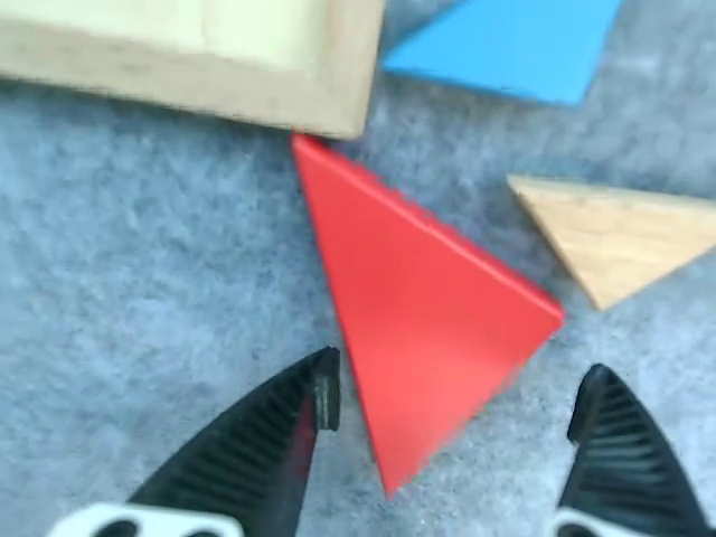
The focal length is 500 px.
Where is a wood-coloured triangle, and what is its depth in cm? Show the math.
Pixel: (615, 235)
Endpoints: (598, 309), (614, 188)
Apparent size = √((614 - 598)² + (309 - 188)²) = 122 px
Physical size ≈ 2.5 cm
Depth = focal length × physical size / apparent size = 500 × 2.5 / 122 = 10.2 cm
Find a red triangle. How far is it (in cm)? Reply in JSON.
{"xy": [425, 337], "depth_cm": 10.6}
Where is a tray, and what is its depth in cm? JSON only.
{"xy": [225, 78], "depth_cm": 8.7}
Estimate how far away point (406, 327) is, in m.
0.11
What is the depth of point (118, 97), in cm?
9.6
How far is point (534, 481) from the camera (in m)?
0.14
